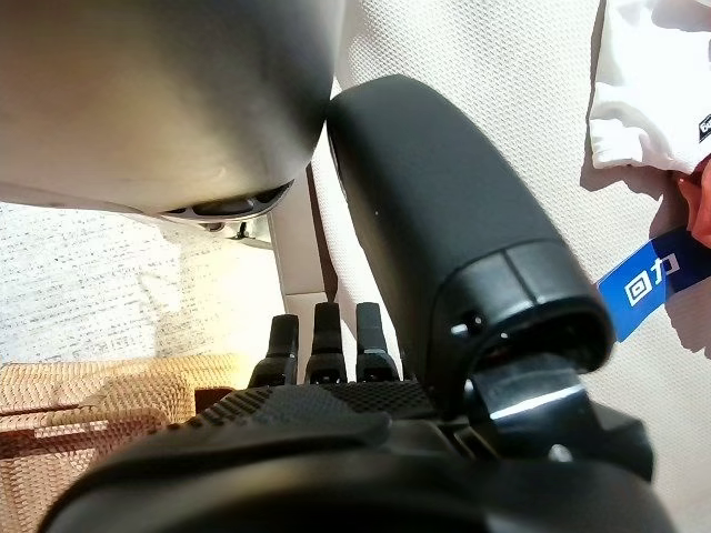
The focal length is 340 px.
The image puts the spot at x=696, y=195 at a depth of 22.1 cm.
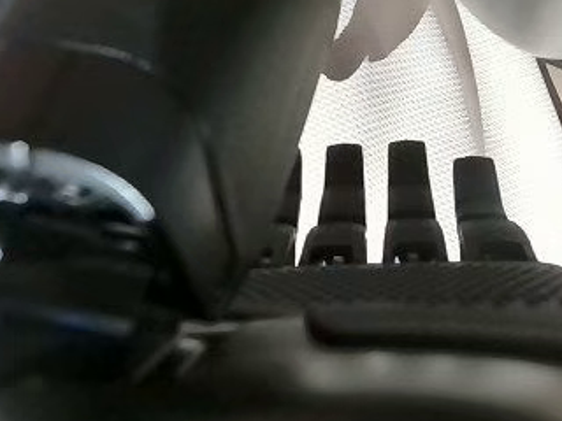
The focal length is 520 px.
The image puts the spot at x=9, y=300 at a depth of 5.4 cm.
